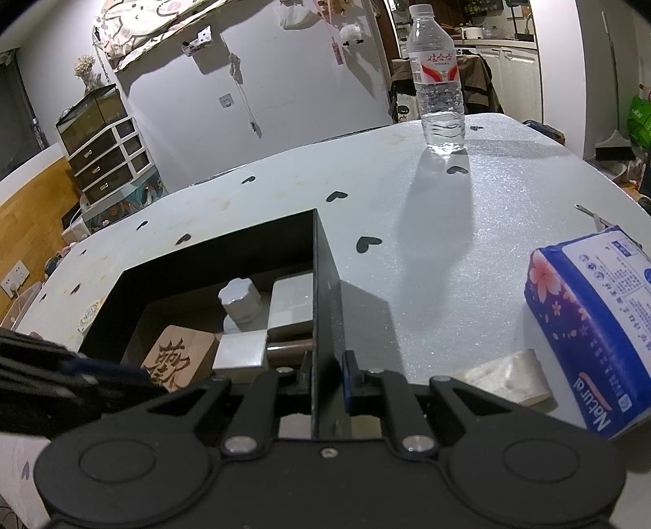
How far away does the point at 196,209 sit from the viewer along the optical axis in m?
0.47

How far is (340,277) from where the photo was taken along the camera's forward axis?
248mm

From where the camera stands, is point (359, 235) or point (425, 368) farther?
point (359, 235)

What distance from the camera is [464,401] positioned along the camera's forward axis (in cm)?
7.1

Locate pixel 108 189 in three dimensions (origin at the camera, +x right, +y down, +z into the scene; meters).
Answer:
(-0.984, -0.410, 1.019)

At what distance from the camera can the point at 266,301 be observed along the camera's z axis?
0.23 metres

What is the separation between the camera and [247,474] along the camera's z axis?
0.05m

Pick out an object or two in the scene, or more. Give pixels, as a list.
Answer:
- box (326, 293)

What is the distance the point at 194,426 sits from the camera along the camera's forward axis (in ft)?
0.19

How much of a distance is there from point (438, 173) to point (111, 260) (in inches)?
21.85

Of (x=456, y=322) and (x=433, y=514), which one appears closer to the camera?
(x=433, y=514)

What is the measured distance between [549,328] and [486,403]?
0.12 metres

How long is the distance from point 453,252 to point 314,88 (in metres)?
1.11

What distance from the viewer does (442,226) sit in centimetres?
26.2

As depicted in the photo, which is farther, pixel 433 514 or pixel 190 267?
pixel 190 267

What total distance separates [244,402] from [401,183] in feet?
1.06

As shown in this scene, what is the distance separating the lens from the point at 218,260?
230 millimetres

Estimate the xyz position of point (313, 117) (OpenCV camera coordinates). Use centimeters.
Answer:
(-7.9, -67.5, 111.4)
